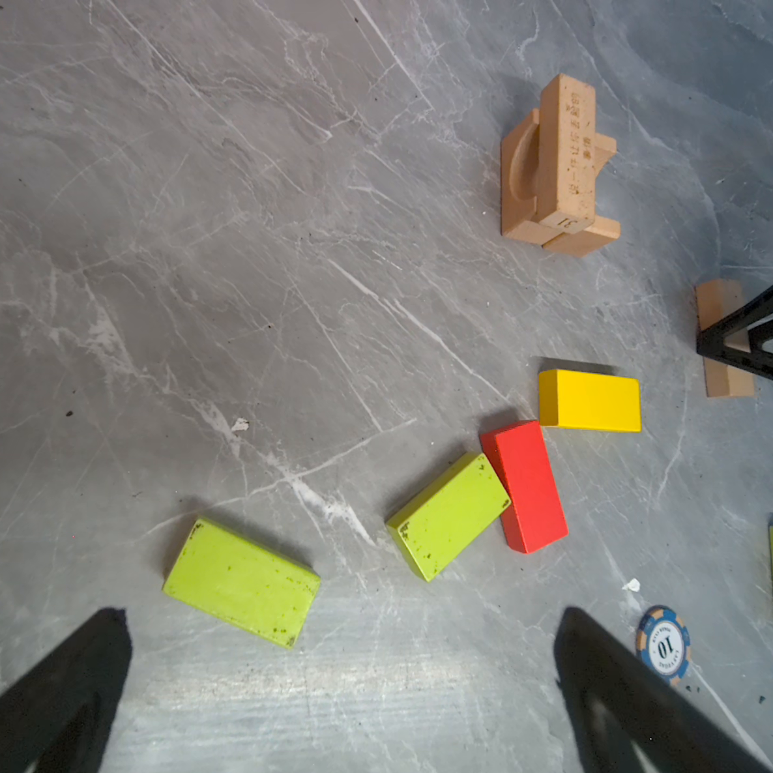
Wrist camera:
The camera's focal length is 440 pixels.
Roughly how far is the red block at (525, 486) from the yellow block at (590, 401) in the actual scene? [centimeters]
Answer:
6.4
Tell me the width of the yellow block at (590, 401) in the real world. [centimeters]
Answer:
3.1
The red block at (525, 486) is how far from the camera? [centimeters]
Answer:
23.1
